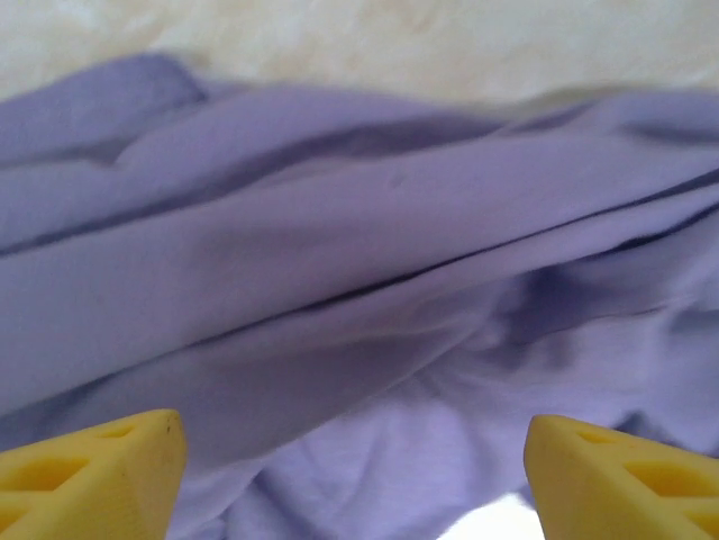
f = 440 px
the purple cloth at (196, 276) horizontal offset from tool tip = left by 5.6 centimeters
gripper-frame vertical shift to the purple cloth = up by 0.4 centimeters
the purple cloth depth along approach from the gripper tips = 6.9 centimeters
